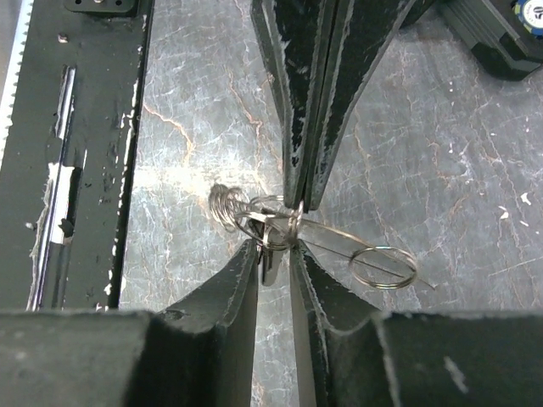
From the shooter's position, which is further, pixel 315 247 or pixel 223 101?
pixel 223 101

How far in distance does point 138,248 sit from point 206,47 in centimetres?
20.0

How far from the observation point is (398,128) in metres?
0.333

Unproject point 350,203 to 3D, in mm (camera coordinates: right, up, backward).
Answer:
(70, 0, -320)

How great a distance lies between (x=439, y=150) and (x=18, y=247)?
38.0 centimetres

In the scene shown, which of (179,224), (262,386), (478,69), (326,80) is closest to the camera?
(326,80)

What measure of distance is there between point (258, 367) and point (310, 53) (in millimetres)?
267

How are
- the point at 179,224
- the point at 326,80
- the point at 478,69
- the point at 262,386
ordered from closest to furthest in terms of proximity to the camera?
the point at 326,80 → the point at 262,386 → the point at 179,224 → the point at 478,69

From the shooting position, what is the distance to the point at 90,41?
0.357 m

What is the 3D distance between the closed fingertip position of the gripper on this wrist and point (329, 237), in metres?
0.173

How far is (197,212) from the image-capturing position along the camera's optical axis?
12.72 inches

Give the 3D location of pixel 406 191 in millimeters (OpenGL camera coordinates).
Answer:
(120, 11, -321)

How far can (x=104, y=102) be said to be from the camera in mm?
345

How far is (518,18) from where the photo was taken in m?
0.294

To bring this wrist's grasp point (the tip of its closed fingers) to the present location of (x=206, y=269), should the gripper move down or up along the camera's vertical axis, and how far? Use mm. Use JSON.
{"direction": "down", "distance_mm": 39}

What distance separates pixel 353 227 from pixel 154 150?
191 mm

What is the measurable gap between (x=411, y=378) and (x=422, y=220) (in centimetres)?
30.9

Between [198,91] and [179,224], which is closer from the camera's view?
[179,224]

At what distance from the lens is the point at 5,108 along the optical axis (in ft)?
1.132

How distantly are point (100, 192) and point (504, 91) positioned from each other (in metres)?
0.383

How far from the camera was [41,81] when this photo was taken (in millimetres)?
349

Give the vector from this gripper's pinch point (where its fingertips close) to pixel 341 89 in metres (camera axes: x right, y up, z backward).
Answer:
(0.017, 0.047, 0.054)

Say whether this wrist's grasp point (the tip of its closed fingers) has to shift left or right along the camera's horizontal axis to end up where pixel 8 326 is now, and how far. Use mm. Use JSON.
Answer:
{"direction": "left", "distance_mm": 25}

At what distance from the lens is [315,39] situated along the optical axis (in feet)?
0.289

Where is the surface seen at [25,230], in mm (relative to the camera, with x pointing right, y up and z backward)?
(-215, -23, -321)

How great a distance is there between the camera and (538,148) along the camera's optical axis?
1.067ft
